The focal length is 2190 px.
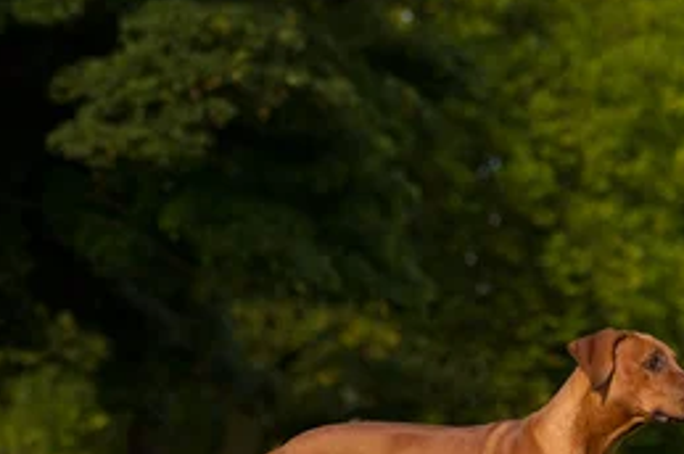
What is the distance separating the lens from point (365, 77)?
91.9ft

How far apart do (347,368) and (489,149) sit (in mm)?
4631

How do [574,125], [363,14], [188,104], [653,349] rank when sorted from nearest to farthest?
[653,349]
[188,104]
[363,14]
[574,125]

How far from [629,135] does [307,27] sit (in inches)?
548

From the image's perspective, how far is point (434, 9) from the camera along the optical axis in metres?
32.4

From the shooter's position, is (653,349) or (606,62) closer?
(653,349)

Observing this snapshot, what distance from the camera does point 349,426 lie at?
1116 cm

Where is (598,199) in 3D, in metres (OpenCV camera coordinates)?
(4.56, -0.50, 38.89)

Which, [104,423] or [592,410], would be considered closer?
[592,410]

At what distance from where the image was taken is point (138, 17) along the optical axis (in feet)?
81.2

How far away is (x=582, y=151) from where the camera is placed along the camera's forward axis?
3854 cm

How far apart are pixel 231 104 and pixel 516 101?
1541cm

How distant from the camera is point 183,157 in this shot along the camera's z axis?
79.4 ft

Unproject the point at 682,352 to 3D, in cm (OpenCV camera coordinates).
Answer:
(597, 219, 3805)

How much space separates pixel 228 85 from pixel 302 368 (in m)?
15.7

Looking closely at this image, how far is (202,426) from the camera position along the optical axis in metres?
41.9

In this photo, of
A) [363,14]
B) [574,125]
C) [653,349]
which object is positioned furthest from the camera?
[574,125]

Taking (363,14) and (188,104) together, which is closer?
(188,104)

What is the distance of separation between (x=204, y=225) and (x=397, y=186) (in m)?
3.22

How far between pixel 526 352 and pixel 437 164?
16.8 feet

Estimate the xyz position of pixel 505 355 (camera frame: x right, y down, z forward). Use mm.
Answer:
(2890, 2262, 38582)

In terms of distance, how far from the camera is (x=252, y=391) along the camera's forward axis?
33886 millimetres

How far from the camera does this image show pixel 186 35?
79.9 feet
